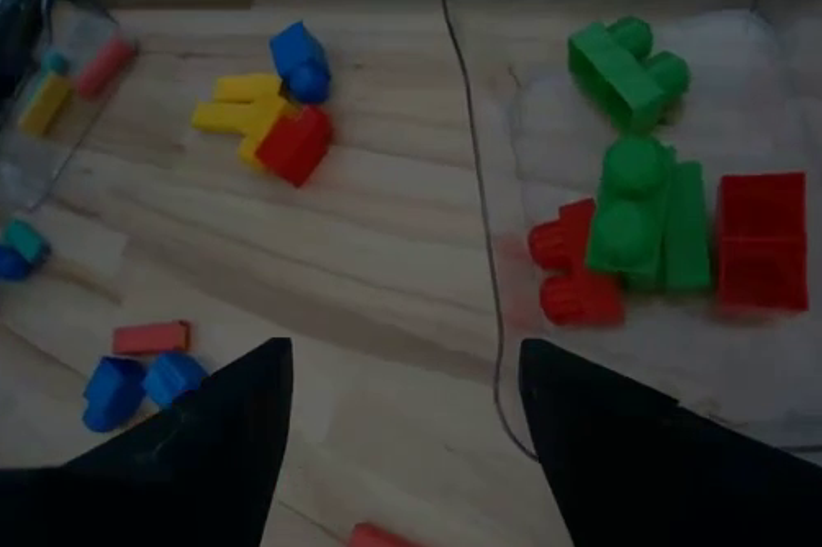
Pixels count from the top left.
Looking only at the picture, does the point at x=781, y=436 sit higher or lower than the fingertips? lower
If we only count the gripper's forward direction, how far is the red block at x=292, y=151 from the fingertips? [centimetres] around 30.3 centimetres
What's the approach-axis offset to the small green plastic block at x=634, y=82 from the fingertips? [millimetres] around 211 millimetres
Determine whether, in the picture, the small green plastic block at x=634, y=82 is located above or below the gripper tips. above
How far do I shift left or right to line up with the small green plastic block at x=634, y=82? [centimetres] right: 13.9 centimetres
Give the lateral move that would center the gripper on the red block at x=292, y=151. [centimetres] left: 6.1 centimetres
